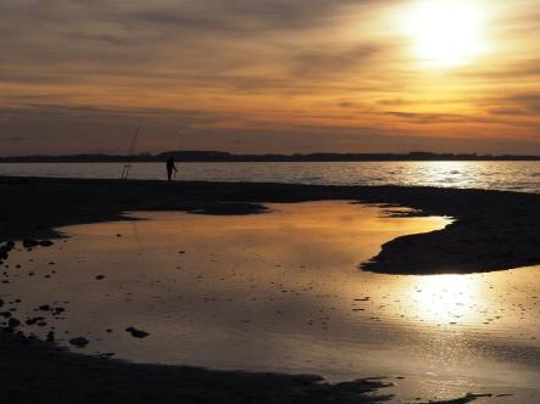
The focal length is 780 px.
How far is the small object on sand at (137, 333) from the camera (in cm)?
1276.2
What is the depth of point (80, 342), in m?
12.031
